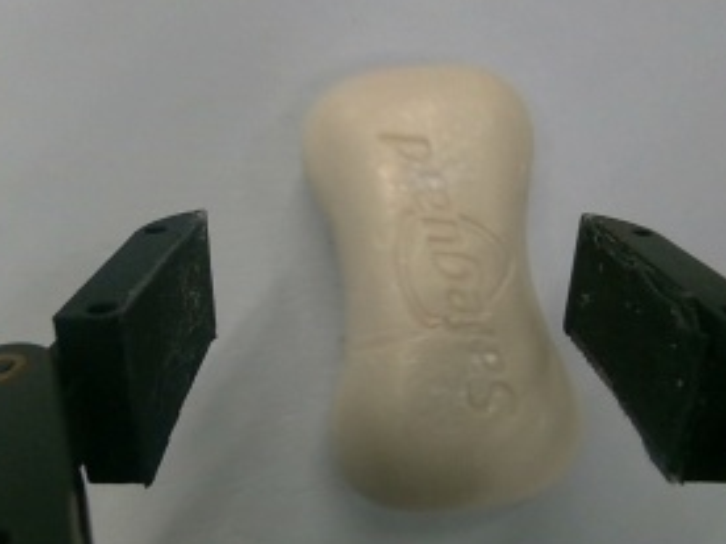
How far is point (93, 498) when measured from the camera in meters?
0.131

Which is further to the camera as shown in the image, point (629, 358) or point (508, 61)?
point (508, 61)

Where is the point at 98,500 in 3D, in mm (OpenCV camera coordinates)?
(-61, 53, 131)

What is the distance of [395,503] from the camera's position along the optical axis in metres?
0.115

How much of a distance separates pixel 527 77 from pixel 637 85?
0.030 metres

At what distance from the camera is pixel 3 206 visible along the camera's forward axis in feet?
0.463

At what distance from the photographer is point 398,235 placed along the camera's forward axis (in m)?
0.111

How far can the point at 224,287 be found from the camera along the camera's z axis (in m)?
0.140

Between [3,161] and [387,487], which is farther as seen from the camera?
[3,161]

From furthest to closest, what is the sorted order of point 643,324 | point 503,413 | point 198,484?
point 198,484, point 503,413, point 643,324

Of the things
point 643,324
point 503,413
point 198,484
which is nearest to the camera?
point 643,324

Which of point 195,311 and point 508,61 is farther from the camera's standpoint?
point 508,61

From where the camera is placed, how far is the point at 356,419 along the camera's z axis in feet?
0.371

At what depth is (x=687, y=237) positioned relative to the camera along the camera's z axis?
0.480 feet

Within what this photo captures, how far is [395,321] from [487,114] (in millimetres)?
47

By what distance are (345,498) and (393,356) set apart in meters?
0.045

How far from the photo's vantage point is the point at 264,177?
144mm

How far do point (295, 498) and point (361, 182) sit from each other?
0.244 ft

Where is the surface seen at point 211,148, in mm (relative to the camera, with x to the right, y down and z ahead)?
(-39, -32, 145)

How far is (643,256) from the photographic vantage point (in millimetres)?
87

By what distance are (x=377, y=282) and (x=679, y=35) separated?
4.51 inches

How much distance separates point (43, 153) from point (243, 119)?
5.1 centimetres

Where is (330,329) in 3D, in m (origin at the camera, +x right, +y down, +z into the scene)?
(-0.008, 0.014, 0.139)
